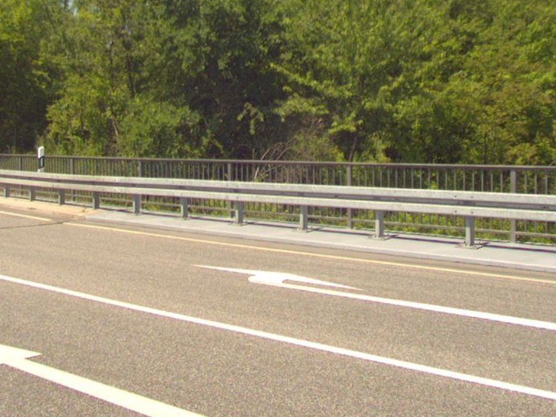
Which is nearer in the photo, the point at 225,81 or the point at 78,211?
the point at 78,211

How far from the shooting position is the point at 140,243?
11.0 meters

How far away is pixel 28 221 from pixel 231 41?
9.63m

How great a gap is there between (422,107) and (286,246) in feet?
47.2

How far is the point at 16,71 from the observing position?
30.0m

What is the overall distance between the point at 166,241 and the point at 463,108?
12988 millimetres

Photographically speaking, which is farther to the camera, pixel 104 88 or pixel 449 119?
pixel 104 88

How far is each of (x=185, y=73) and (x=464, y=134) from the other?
8.95m

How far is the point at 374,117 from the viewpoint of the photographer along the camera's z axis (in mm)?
25118

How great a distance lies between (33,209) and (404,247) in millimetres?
8763

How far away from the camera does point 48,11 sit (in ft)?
99.1

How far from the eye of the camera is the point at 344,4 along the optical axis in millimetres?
21847

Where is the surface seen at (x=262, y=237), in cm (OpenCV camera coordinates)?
(-25, 41, 1145)

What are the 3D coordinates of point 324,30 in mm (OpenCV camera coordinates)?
(1244, -4621, 20387)

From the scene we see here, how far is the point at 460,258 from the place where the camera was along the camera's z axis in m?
9.60

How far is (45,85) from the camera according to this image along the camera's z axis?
31.0m

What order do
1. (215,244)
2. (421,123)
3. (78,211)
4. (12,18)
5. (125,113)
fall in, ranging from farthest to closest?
(12,18), (125,113), (421,123), (78,211), (215,244)

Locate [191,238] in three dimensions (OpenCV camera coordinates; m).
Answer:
(-1.29, 0.44, 11.34)

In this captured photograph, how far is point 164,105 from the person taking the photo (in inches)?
877

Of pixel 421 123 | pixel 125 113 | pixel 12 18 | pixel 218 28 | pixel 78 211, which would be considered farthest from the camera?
pixel 12 18

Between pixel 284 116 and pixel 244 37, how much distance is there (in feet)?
8.50

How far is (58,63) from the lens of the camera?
99.5ft
